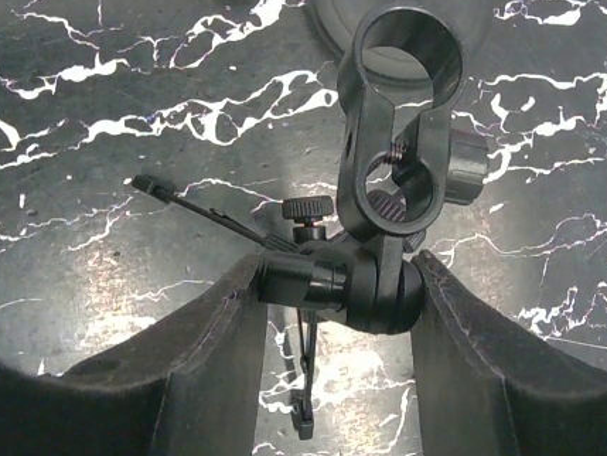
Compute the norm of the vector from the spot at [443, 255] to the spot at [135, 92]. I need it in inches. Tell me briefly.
8 inches or so.
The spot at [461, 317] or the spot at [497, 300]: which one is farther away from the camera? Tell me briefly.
The spot at [497, 300] is further away.
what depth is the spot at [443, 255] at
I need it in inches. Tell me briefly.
About 13 inches from the camera.
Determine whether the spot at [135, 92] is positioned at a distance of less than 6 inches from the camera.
nope
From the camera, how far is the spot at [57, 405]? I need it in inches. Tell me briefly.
2 inches from the camera.
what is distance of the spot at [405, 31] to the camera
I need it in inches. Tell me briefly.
Depth: 5 inches.
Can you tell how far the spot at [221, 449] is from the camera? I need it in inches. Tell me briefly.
3 inches or so.
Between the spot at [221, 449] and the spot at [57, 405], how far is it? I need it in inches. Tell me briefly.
The distance is about 2 inches.
